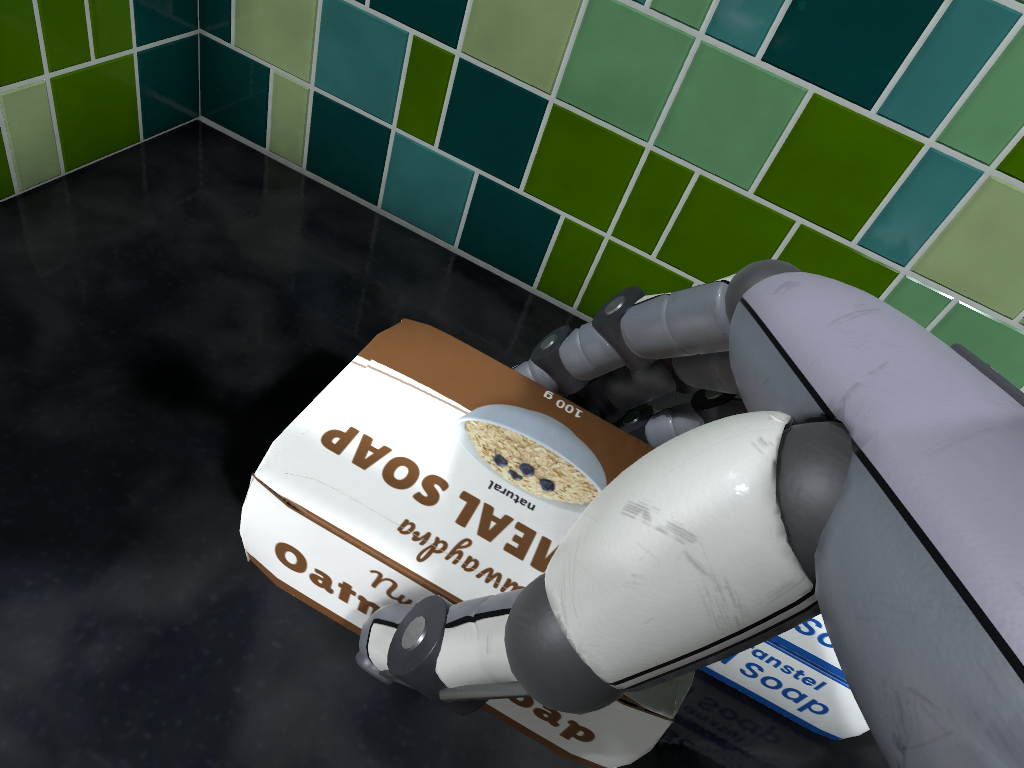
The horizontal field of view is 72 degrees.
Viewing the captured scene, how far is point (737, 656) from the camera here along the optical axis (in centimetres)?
24.2

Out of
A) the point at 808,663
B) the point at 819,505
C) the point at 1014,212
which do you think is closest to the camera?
the point at 819,505

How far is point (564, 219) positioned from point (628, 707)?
0.27 m

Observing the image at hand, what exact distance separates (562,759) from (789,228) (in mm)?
233

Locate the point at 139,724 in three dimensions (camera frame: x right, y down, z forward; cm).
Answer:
(-10.2, 9.3, 19.5)

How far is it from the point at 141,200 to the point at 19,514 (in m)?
0.18

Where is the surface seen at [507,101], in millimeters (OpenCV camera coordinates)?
(-2, -131, 330)

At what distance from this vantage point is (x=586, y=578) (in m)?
0.09

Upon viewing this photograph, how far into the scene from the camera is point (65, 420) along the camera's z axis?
0.823 ft

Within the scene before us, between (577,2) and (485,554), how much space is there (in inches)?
9.85

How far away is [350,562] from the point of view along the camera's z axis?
13.1cm

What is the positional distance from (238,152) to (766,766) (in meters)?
0.38

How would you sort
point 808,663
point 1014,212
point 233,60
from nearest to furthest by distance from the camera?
point 808,663 → point 1014,212 → point 233,60

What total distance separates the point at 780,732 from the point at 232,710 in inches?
7.16

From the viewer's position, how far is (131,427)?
0.842 feet

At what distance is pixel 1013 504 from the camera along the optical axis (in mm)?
60

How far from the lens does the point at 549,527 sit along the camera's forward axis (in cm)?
14.2

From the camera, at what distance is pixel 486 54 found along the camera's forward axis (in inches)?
12.62

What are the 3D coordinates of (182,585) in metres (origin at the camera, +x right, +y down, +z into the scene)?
(-0.104, 0.063, 0.224)

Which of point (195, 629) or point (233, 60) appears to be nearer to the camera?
point (195, 629)

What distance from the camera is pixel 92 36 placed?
31.6cm

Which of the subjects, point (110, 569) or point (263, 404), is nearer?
point (110, 569)

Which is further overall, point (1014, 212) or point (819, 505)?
point (1014, 212)
